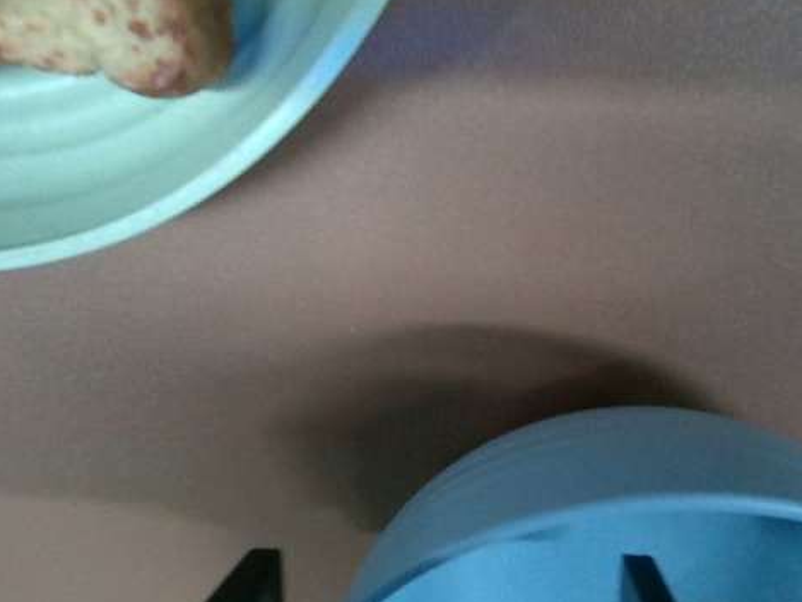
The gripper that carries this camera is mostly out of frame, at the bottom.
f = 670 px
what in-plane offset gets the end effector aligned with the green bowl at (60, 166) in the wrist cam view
2.5 inches left, then 3.8 inches up
